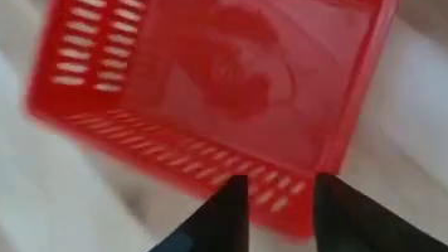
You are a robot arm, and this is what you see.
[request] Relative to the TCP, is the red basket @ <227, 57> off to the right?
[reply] no
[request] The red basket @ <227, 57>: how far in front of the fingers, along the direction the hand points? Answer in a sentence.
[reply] Along the tool axis, the red basket @ <227, 57> sits beyond the tool tip by 5 inches.
